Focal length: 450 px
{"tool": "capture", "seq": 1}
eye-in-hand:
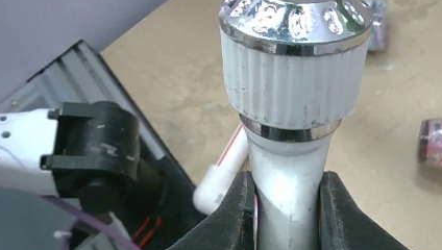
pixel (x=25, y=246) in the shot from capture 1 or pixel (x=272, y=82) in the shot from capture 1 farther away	Pixel (x=25, y=246) in the shot from capture 1.
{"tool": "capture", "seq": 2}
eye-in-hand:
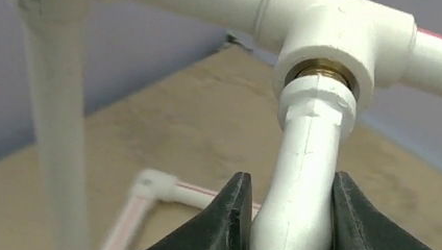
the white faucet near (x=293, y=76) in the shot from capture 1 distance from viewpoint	0.10m.
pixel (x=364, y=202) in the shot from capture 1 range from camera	0.43m.
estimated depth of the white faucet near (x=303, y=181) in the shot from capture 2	0.12m.
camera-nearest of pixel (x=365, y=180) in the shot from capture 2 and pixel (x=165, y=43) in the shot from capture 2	Pixel (x=365, y=180) in the shot from capture 2.
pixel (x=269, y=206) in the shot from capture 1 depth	0.11m.
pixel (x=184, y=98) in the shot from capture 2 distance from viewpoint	0.74m.
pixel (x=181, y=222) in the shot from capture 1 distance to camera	0.49m.
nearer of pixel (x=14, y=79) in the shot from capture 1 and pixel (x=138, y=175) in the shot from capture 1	Pixel (x=138, y=175) in the shot from capture 1.
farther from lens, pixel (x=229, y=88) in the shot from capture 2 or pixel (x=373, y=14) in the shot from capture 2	Pixel (x=229, y=88) in the shot from capture 2.
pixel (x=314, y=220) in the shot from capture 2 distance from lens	0.12m.
